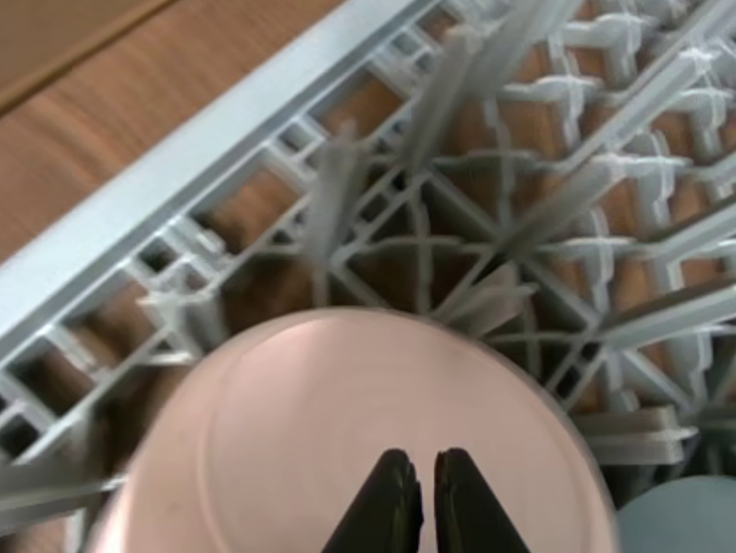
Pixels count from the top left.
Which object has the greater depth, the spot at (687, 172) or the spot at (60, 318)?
From the camera's viewpoint, the farther of the spot at (687, 172) and the spot at (60, 318) is the spot at (687, 172).
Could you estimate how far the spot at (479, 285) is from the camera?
The distance from the camera to the spot at (479, 285) is 21.8 centimetres.
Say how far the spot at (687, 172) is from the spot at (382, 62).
The direct distance between the spot at (687, 172) and the spot at (382, 62) works out to 15.2 centimetres.
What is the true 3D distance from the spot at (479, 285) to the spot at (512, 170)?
The direct distance between the spot at (479, 285) and the spot at (512, 170) works out to 5.4 centimetres.
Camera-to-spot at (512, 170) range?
The distance between the lens and the spot at (512, 170) is 23.6 centimetres.
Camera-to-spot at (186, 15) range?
From where the picture was taken, the spot at (186, 15) is about 24.9 centimetres away.
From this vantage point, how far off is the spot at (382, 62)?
From the viewpoint of this photo, the spot at (382, 62) is 24.4 centimetres away.
